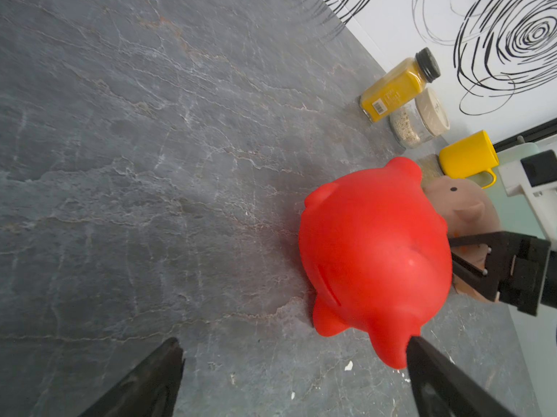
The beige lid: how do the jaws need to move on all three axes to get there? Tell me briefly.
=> Move 222 mm right, 41 mm up and 357 mm forward.
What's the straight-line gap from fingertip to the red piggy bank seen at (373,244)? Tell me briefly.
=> I estimate 73 mm.
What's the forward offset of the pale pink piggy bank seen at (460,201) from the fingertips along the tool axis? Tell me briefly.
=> Close to 232 mm.
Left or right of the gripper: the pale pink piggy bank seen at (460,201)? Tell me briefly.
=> I'm going with right.
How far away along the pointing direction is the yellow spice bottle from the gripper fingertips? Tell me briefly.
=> Something like 316 mm.
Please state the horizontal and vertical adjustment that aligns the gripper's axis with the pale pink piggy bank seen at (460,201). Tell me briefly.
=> Shift 227 mm right and 59 mm down.
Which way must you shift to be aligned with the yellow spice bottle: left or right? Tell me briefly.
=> Going by the photo, right.
